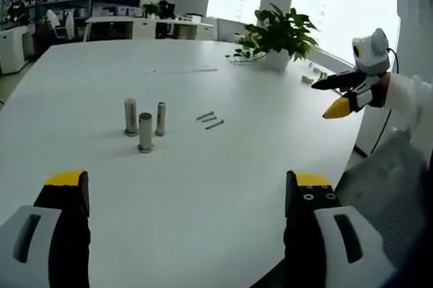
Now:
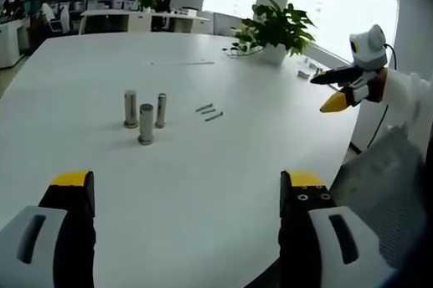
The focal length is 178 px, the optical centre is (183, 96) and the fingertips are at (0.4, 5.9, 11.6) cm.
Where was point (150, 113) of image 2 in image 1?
[149, 122]
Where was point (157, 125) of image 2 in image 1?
[157, 133]
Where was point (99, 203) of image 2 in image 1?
[95, 206]
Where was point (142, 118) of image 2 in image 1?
[141, 127]
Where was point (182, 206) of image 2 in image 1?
[181, 212]
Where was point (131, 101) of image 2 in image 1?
[131, 110]
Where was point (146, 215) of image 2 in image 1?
[144, 220]
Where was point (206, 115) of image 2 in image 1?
[207, 123]
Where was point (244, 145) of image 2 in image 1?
[246, 152]
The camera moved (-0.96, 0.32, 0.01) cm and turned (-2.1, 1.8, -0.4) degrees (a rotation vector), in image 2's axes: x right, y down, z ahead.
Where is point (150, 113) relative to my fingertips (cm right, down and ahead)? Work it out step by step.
Match in image 1: (149, 122)
Lens distortion: small
Without the rotation = (149, 122) rotated by (2.1, -1.8, 0.4) degrees = (143, 115)
Parallax in x = 143 - 150 = -7 px, too small to triangulate
Depth: about 24.7 cm
Right of the camera: about -4.7 cm
Down from the camera: about 2.5 cm
Offset = (right, down, depth) - fingertips = (-4.7, 2.5, 24.7) - (0.4, 5.9, 11.6) = (-5.1, -3.4, 13.1) cm
Between the fingers? no
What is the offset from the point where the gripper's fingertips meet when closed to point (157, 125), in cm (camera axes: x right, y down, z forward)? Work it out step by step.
Match in image 1: (157, 133)
Lens distortion: small
Without the rotation = (157, 133) rotated by (2.1, -1.8, 0.4) degrees = (151, 126)
Parallax in x = 151 - 157 = -6 px, too small to triangulate
Depth: about 31.1 cm
Right of the camera: about -4.8 cm
Down from the camera: about 5.1 cm
Offset = (right, down, depth) - fingertips = (-4.8, 5.1, 31.1) - (0.4, 5.9, 11.6) = (-5.2, -0.8, 19.5) cm
Between the fingers? no
